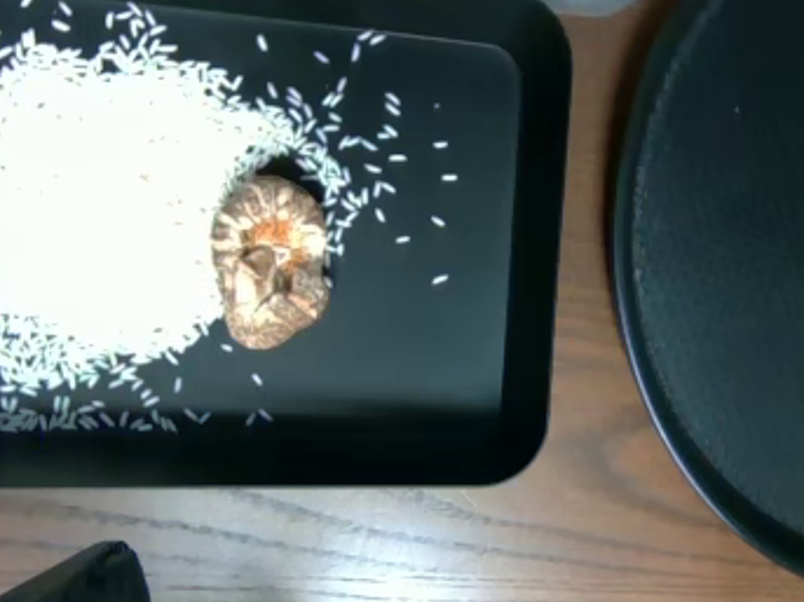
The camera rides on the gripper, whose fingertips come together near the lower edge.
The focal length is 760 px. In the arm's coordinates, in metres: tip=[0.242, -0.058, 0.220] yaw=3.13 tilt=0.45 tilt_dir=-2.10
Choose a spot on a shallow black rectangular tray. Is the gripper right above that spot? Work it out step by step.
Shallow black rectangular tray: at (409, 387)
Spot straight below the gripper: (376, 351)
Error right in the image ≈ 0.013 m
Error up in the image ≈ -0.016 m
Image right, in the arm's axes = (cos(yaw), sin(yaw)) = (cos(3.13), sin(3.13)) = (-1.000, 0.012)
Image up, in the arm's axes = (-sin(yaw), cos(yaw)) = (-0.012, -1.000)
Move = error right × image right + error up × image up = 0.013 × (-1.000, 0.012) + (-0.016) × (-0.012, -1.000) = (-0.013, 0.016) m
New position = tip + move = (0.242, -0.058) + (-0.013, 0.016) = (0.229, -0.042) m
Length of the move = √((-0.013)² + 0.016²) = 0.021 m
Lined up (within 0.02 m)? 0.021 ≥ 0.02, so no
